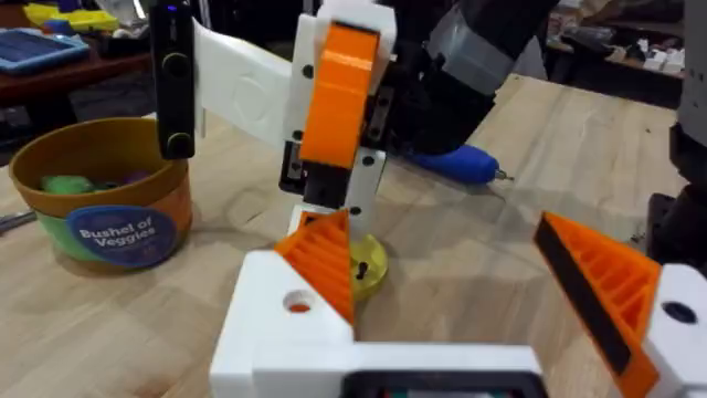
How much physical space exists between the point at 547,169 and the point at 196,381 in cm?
50.9

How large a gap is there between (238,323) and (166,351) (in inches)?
9.28

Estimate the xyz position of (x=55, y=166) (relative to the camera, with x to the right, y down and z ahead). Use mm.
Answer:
(-287, -36, 391)

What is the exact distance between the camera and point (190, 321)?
341 mm

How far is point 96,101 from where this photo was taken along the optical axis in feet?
10.336

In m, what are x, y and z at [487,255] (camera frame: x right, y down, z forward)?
(0.142, 0.055, 0.417)

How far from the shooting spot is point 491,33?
274mm

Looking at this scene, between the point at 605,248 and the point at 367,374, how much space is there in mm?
134

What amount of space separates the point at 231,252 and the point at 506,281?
27.4 centimetres

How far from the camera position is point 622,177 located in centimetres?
56.3

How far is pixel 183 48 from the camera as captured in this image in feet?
0.880

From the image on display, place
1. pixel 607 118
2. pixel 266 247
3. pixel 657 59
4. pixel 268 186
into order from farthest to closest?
1. pixel 657 59
2. pixel 607 118
3. pixel 268 186
4. pixel 266 247

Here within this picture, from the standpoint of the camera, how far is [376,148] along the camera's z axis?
0.256 meters

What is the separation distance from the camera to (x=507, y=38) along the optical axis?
0.900 ft

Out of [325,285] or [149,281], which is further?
[149,281]

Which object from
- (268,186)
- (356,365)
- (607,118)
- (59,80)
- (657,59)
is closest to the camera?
(356,365)

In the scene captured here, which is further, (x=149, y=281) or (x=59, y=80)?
(x=59, y=80)

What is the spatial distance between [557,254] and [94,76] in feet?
4.422

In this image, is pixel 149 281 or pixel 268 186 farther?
pixel 268 186

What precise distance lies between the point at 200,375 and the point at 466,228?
0.303m

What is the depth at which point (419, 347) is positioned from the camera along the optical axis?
4.12 inches

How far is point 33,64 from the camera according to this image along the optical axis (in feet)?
3.570

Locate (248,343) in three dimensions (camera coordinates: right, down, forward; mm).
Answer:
(-30, 41, 119)
